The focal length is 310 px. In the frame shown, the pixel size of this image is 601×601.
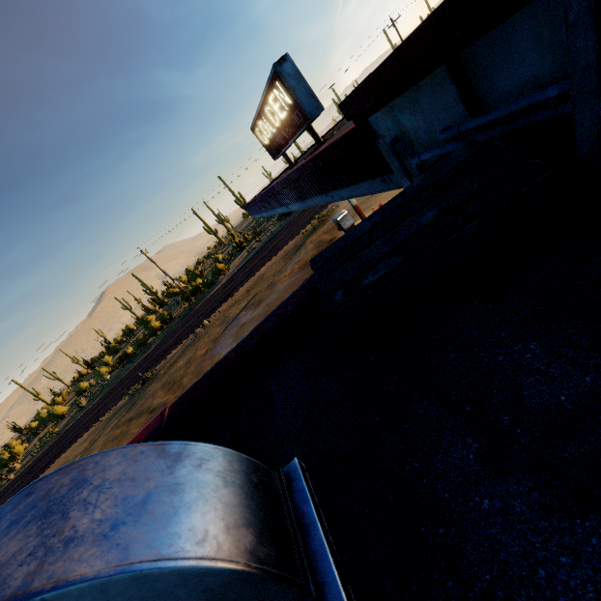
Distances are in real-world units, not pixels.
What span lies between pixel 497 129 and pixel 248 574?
94.3 inches

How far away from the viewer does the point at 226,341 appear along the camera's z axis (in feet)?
58.0

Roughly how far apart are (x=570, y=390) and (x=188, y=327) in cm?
2894

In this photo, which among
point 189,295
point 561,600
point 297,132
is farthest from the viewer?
point 189,295

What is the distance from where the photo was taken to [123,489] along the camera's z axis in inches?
31.5

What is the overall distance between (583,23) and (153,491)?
79.2 inches

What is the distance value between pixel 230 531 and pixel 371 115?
3.11m

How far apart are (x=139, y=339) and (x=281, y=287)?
26.1 meters

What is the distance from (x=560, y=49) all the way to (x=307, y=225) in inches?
954

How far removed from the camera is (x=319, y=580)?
802 mm

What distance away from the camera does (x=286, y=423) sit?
4.89ft

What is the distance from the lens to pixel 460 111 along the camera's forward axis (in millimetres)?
2105

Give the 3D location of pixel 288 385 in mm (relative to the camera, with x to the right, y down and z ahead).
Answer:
(-69, 472, 1734)

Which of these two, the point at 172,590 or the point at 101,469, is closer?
the point at 172,590

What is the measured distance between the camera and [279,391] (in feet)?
5.72

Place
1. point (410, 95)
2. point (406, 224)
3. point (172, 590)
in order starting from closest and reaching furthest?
point (172, 590)
point (406, 224)
point (410, 95)

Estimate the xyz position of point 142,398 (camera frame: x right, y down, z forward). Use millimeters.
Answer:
(-10663, 6592, 20876)

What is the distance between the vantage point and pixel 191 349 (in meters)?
21.4

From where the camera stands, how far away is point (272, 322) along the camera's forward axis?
217 centimetres

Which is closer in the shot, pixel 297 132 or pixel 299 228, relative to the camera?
pixel 297 132

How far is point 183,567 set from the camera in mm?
644

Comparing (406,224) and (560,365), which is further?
(406,224)

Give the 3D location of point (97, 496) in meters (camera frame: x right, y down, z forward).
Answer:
(-0.51, 0.49, 0.78)
